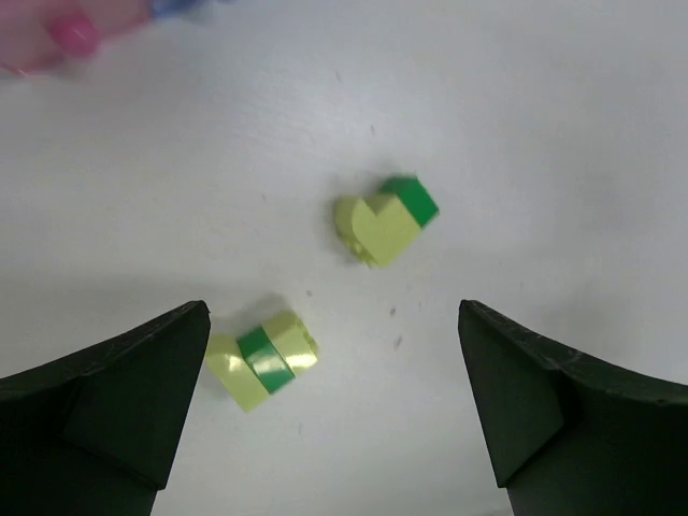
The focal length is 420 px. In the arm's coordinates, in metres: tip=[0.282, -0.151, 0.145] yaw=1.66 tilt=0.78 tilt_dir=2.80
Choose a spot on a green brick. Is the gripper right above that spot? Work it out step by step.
Green brick: pixel (406, 188)
Where the gripper would land: (257, 251)
Error right in the picture: about 0.094 m
Error up in the picture: about 0.040 m
Picture right, in the arm's axes = (cos(yaw), sin(yaw)) = (cos(1.66), sin(1.66)) = (-0.089, 0.996)
Picture up, in the arm's axes = (-sin(yaw), cos(yaw)) = (-0.996, -0.089)
Move = error right * picture right + error up * picture up = 0.094 * (-0.089, 0.996) + 0.040 * (-0.996, -0.089) = (-0.048, 0.090) m
New position = tip + move = (0.282, -0.151) + (-0.048, 0.090) = (0.234, -0.061) m
Distance to move = sqrt((-0.048)^2 + 0.090^2) = 0.102 m
Lined up (within 0.02 m)? 0.102 >= 0.02, so no
